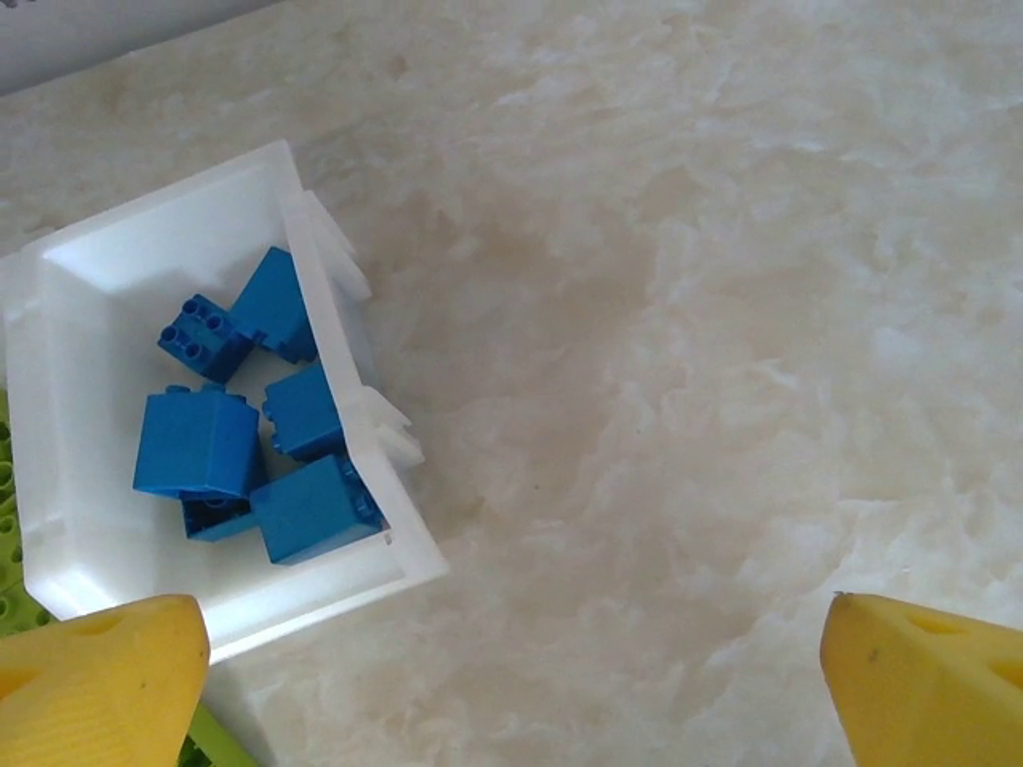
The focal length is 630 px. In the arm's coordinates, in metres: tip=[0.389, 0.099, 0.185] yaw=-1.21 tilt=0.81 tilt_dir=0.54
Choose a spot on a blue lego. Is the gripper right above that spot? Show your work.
Blue lego: at (272, 318)
Where the gripper would land: (591, 617)
Offset right in the image: about -0.134 m
Offset up in the image: about 0.126 m
Image right, in the arm's axes = (cos(yaw), sin(yaw)) = (cos(-1.21), sin(-1.21)) = (0.353, -0.936)
Image up, in the arm's axes = (-sin(yaw), cos(yaw)) = (0.936, 0.353)
Move = offset right * image right + offset up * image up = -0.134 * (0.353, -0.936) + 0.126 * (0.936, 0.353) = (0.071, 0.170) m
Goal = tip + move = (0.389, 0.099) + (0.071, 0.170) = (0.460, 0.269) m
Distance to move = sqrt(0.071^2 + 0.170^2) = 0.184 m
Lined up (within 0.02 m)? 0.184 >= 0.02, so no
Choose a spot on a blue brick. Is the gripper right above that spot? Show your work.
Blue brick: at (200, 454)
Where the gripper would land: (591, 617)
Offset right in the image: about -0.141 m
Offset up in the image: about 0.059 m
Image right, in the arm's axes = (cos(yaw), sin(yaw)) = (cos(-1.21), sin(-1.21)) = (0.353, -0.936)
Image up, in the arm's axes = (-sin(yaw), cos(yaw)) = (0.936, 0.353)
Move = offset right * image right + offset up * image up = -0.141 * (0.353, -0.936) + 0.059 * (0.936, 0.353) = (0.005, 0.153) m
Goal = tip + move = (0.389, 0.099) + (0.005, 0.153) = (0.394, 0.252) m
Distance to move = sqrt(0.005^2 + 0.153^2) = 0.153 m
Lined up (within 0.02 m)? 0.153 >= 0.02, so no
